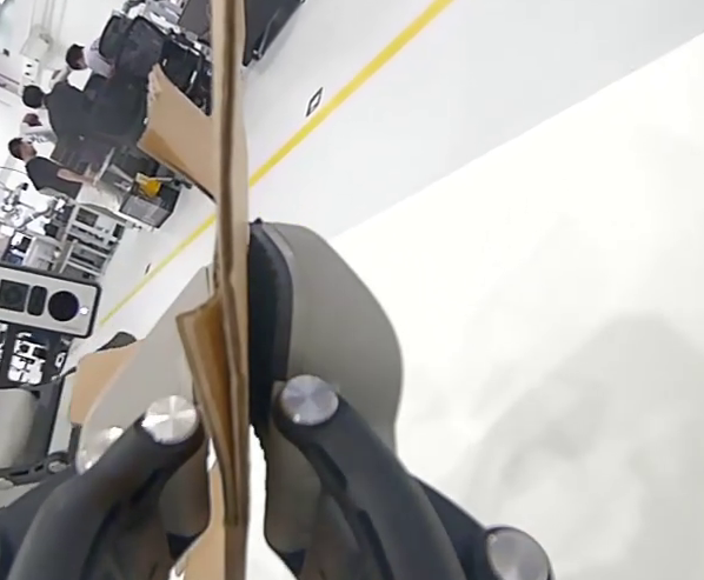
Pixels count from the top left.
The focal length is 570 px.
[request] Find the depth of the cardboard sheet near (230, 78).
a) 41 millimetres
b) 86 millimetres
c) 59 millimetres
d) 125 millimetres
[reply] b
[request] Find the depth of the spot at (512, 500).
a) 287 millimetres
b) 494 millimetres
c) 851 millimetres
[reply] a
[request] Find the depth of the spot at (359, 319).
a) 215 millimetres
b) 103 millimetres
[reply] b
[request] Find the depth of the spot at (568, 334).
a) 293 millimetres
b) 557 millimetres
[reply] a
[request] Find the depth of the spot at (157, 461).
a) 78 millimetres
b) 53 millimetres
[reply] a
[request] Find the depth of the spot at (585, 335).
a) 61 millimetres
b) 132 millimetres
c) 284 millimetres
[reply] c
